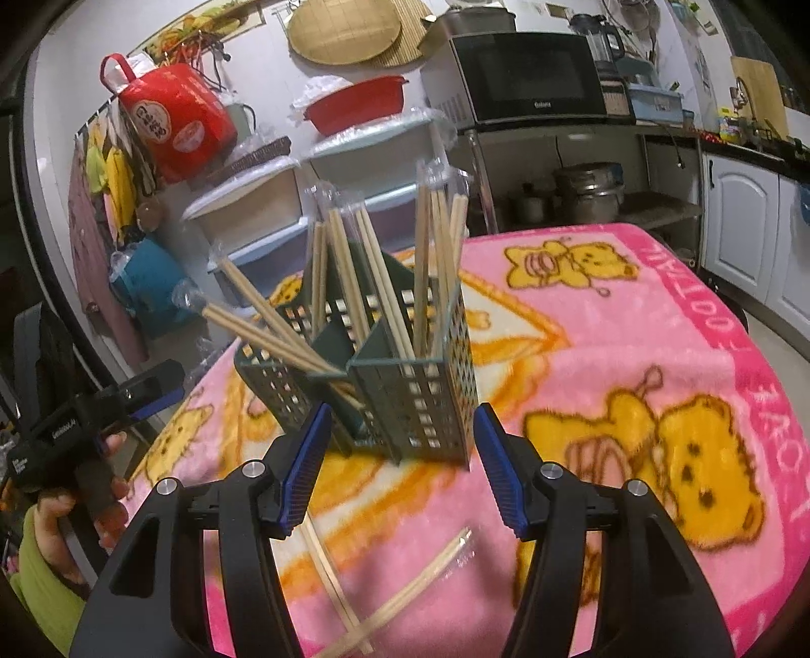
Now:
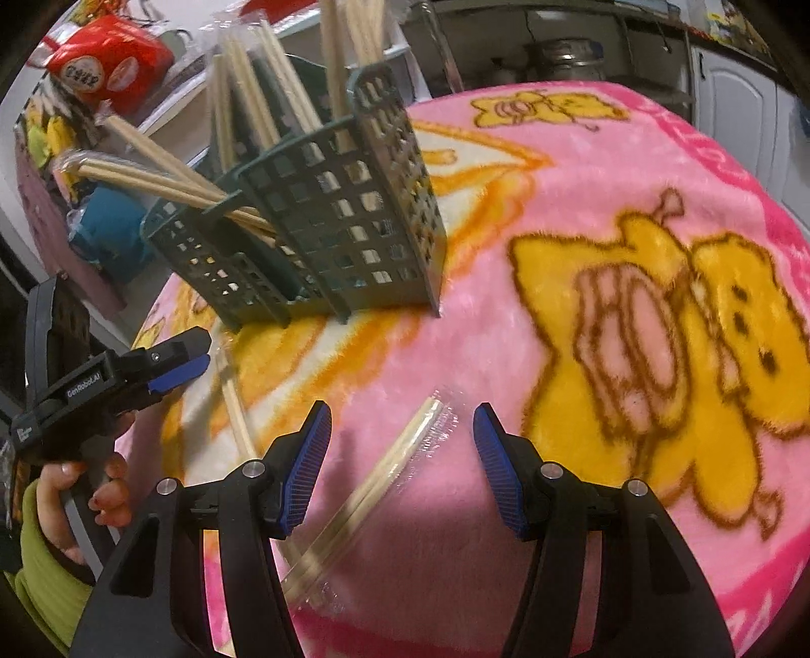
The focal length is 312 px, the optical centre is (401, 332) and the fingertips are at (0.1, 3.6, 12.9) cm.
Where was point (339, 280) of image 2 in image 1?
[402, 439]
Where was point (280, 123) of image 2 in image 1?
[366, 301]
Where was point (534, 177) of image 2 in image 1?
[549, 359]
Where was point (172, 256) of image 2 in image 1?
[261, 388]
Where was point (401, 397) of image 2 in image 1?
[440, 524]
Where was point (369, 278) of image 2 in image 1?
[424, 441]
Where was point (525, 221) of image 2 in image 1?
[538, 399]
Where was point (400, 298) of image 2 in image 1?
[444, 457]
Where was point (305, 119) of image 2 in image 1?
[396, 330]
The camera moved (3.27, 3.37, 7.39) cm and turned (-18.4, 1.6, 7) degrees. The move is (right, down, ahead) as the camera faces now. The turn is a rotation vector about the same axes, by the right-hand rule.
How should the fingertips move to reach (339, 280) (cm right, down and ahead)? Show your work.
In image 1: (402, 439)
Lens distortion: small
With the camera's turn undone = (402, 439) rotated by (18.4, -1.6, -7) degrees = (400, 335)
Disparity in x = 400 - 339 = 61 px
Pixels from centre = 400 - 401 = -1 px
Depth = (focal length × move right - pixels from centre × move ahead) / disparity = (312 × 3.27 - (-1) × 7.39) / 61 = (1020.24 - (-7.39)) / 61 = 1027.63 / 61 = 16.8 cm
Right of the camera = (x - centre x) × depth / focal length = (339 - 401) × 16.8 / 312 = -3.3 cm
Down from the camera = (y - centre y) × depth / focal length = (280 - 332) × 16.8 / 312 = -2.8 cm
Offset = (right, down, depth) - fingertips = (-3.3, -2.8, 16.8) - (0.1, 3.6, 12.9) = (-3.4, -6.4, 3.9) cm
Between the fingers? no
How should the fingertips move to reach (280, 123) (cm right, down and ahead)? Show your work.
In image 1: (366, 301)
Lens distortion: too large to triangulate
Estimated depth ≈ 15.0 cm
Right of the camera ≈ -7.5 cm
Down from the camera ≈ -12.9 cm
Offset = (right, down, depth) - fingertips = (-7.5, -12.9, 15.0) - (0.1, 3.6, 12.9) = (-7.6, -16.5, 2.1) cm
Between the fingers? no
